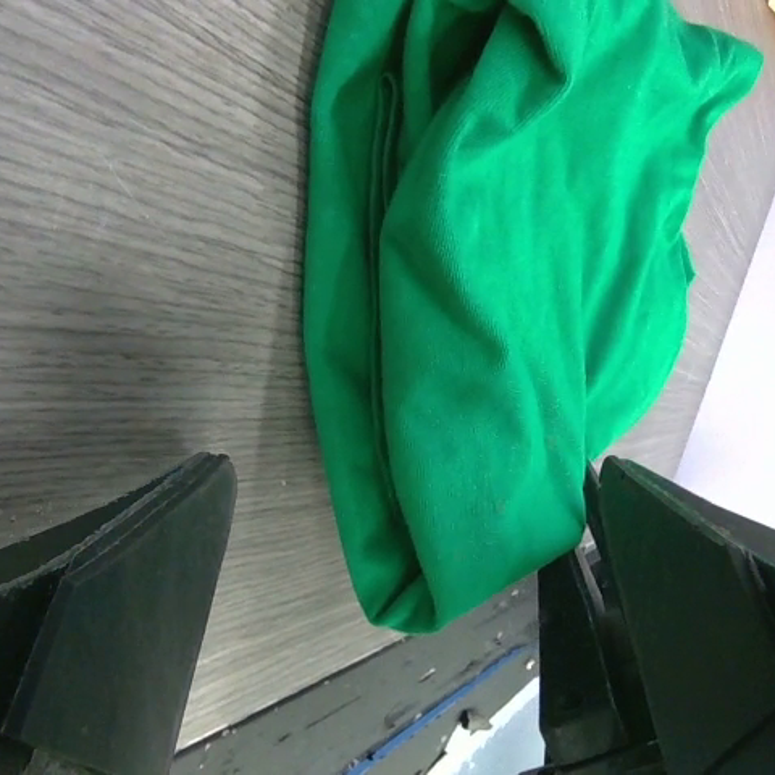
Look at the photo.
**Question:** Along the gripper's forward direction, how far do the fingertips have left to the green cloth at (509, 149) (cm)?
**Answer:** 8.3 centimetres.

**Question:** Left or right of the gripper: the green cloth at (509, 149)?
**Answer:** Right.

